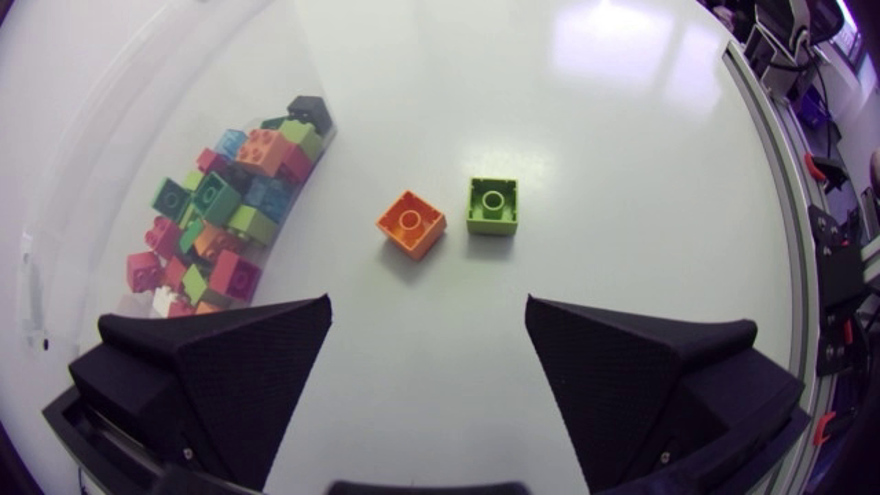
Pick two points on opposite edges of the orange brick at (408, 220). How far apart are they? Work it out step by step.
Actual size ≈ 3.7 cm
Edges: (390, 205), (435, 242)
Apparent size = sqrt((435 - 390)^2 + (242 - 205)^2) = 58 px
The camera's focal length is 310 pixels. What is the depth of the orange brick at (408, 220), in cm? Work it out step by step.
Distance = focal length * actual size / apparent size = 310 * 3.7 / 58 = 19.8 cm
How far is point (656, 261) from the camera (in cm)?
17.5
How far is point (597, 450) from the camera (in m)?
0.054
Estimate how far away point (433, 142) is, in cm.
24.6
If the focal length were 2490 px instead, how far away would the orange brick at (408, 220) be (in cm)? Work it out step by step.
Distance = focal length * actual size / apparent size = 2490 * 3.7 / 58 = 158.8 cm
